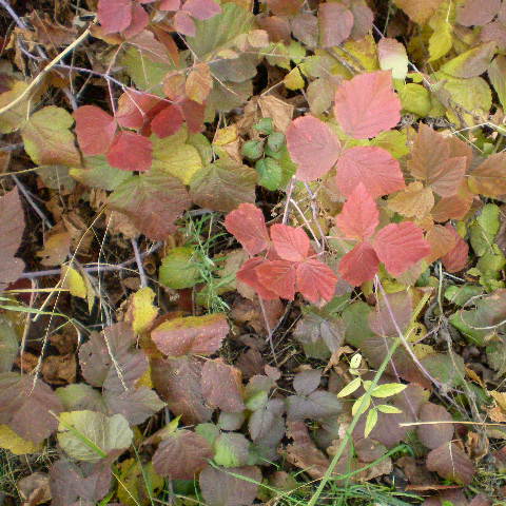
Q1. How far is the green leaf near (93, 434) from where the picture was taken?
A1. roughly 595 millimetres

Q2. How far is the brown leaf near (191, 334) from where the picture was taken?
A2. roughly 611 millimetres

Q3. How far is the red leaf near (367, 104) from where the picture was taken?
A3. roughly 551 millimetres

